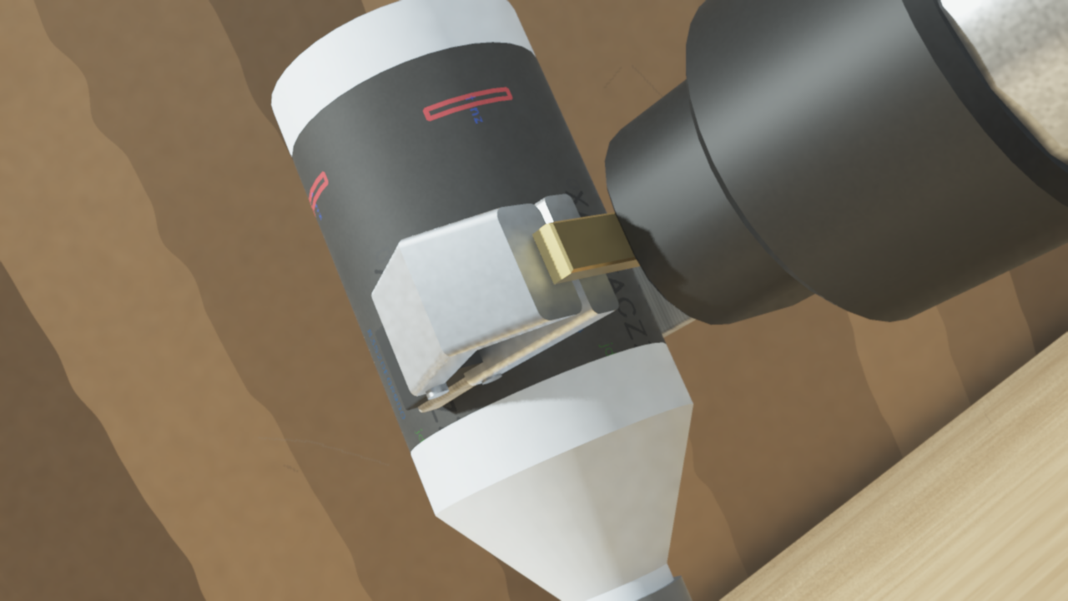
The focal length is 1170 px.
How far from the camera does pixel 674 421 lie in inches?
10.76

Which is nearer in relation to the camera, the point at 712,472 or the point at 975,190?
the point at 975,190

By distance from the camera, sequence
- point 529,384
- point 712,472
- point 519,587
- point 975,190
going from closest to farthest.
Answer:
point 975,190, point 529,384, point 519,587, point 712,472

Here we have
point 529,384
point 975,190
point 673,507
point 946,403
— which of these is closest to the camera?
point 975,190

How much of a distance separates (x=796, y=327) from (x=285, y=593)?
0.239 m

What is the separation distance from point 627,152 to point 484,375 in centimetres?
5.5

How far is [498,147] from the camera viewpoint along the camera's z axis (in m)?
0.274

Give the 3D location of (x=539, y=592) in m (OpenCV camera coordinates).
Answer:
(0.002, 0.115, 0.462)

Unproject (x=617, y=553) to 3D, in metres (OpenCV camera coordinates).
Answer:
(0.019, 0.058, 0.269)

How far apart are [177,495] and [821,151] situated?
0.917 ft

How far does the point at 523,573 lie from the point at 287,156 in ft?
0.601

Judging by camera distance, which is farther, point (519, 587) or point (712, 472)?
point (712, 472)

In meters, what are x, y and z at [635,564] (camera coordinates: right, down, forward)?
(0.024, 0.062, 0.272)

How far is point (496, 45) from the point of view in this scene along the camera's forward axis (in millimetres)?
286

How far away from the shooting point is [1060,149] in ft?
0.584

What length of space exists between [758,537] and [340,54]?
1.035ft

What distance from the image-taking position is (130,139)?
0.375 m

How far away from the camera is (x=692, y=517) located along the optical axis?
1.611ft

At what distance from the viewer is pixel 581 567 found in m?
0.270

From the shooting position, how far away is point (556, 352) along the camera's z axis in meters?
0.262

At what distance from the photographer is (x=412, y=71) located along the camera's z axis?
0.275 metres

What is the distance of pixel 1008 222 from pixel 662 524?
0.120 m

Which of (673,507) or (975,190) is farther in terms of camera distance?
(673,507)
